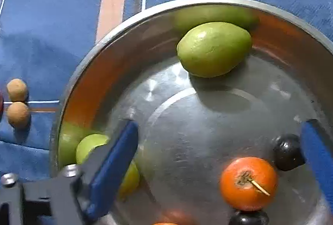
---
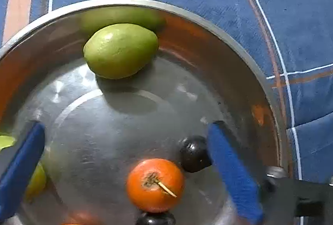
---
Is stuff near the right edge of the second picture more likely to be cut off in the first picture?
Yes

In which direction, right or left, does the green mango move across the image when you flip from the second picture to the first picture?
Right

